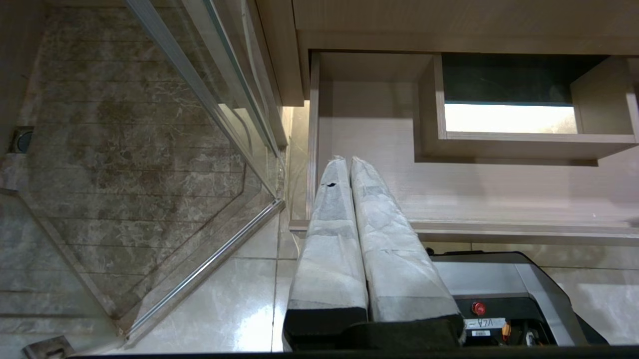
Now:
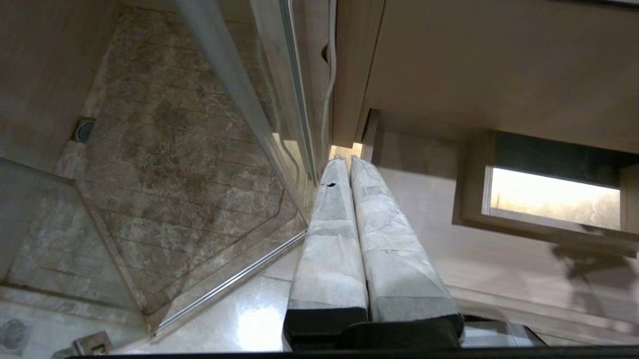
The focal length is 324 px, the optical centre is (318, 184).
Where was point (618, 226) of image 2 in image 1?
[577, 138]
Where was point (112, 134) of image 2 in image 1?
[54, 139]
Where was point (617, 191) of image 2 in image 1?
[570, 107]
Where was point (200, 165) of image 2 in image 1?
[154, 155]
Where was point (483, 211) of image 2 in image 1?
[440, 136]
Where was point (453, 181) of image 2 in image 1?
[410, 120]
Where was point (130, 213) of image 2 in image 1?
[85, 216]
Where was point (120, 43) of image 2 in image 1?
[51, 45]
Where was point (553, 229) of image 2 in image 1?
[513, 143]
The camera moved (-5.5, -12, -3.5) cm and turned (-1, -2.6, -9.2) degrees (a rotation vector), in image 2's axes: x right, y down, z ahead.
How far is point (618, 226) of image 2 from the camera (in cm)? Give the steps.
Same point in image 1: (577, 138)
Lens distortion: small
Without the rotation = (577, 138) rotated by (1, 2.6, 9.2) degrees = (607, 175)
Disparity in y = 175 - 226 = -51 px
Pixels from centre = 175 - 184 = -9 px
Depth = (focal length · move down - pixels from centre · move ahead) / disparity = (324 · (-12) - (-9) · (-3.5)) / (-51) = (-3888 - 31.5) / (-51) = -3919.5 / (-51) = 76.9 cm
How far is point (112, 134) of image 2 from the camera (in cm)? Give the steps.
Same point in image 1: (54, 139)
Lens distortion: small
Without the rotation = (54, 139) rotated by (1, 2.6, 9.2) degrees = (87, 96)
Disparity in y = 96 - 134 = -38 px
Pixels from centre = 96 - 184 = -88 px
Depth = (focal length · move down - pixels from centre · move ahead) / disparity = (324 · (-12) - (-88) · (-3.5)) / (-38) = (-3888 - 308) / (-38) = -4196 / (-38) = 110.4 cm
